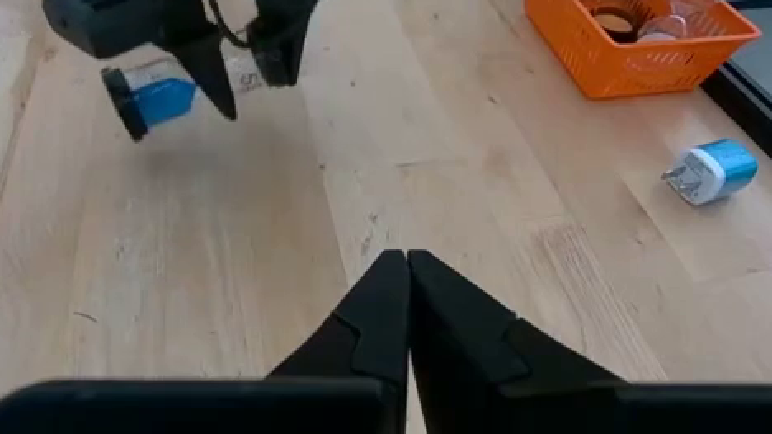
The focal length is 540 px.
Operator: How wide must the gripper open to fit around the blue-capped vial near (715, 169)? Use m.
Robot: 0.05 meters.
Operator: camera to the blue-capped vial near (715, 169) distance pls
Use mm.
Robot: 308 millimeters.
